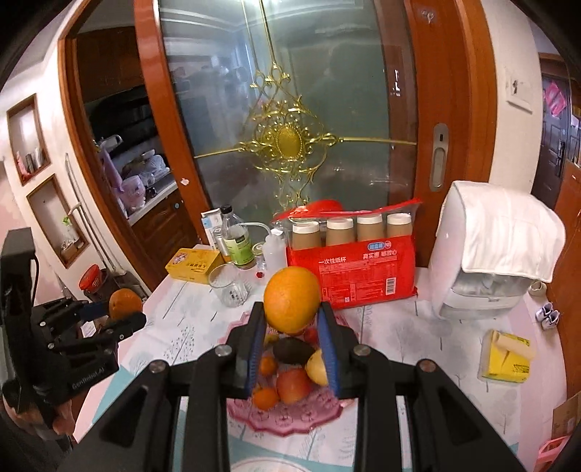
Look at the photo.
**What is the position of the red apple in centimeters, measured from the camera along the axes x right, y up, z forward?**
(0.4, -22.3, 31.9)

**Determine the 3D coordinates of the avocado in the camera frame, defined as x right, y up, z forward, and express them in centimeters.**
(0.2, -18.7, 38.4)

